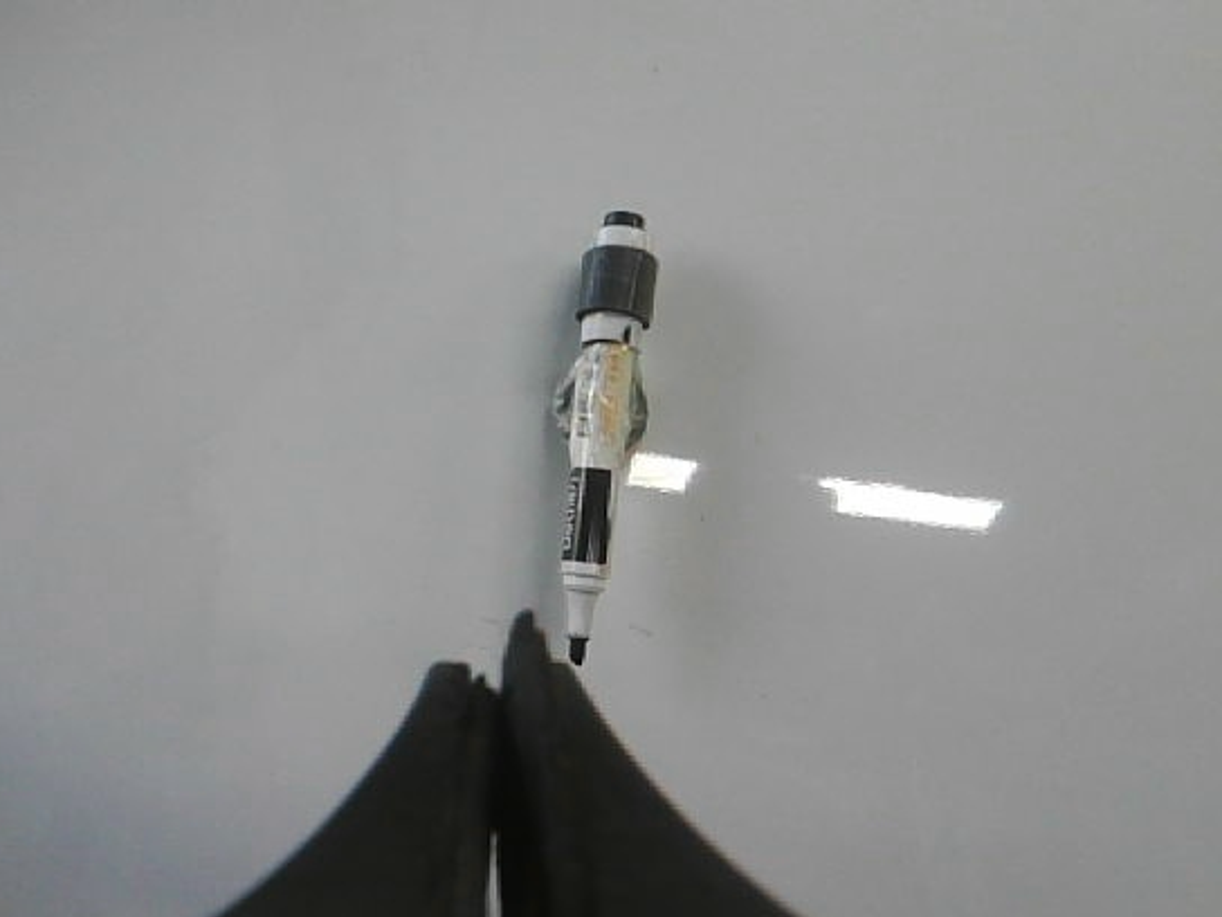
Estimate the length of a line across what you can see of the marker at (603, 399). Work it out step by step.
Actual size ≈ 13.9 cm
Edge pixels: (585, 655), (617, 211)
Size in pixels = sqrt((617 - 585)^2 + (655 - 211)^2) = 445 px
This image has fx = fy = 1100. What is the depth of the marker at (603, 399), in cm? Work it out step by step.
Depth = focal length * actual size / size in pixels = 1100 * 13.9 / 445 = 34.4 cm
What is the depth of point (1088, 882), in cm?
34.2
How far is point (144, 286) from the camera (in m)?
0.379
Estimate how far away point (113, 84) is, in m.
0.386
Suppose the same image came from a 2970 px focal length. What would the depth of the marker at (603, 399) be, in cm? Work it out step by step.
Depth = focal length * actual size / size in pixels = 2970 * 13.9 / 445 = 92.8 cm
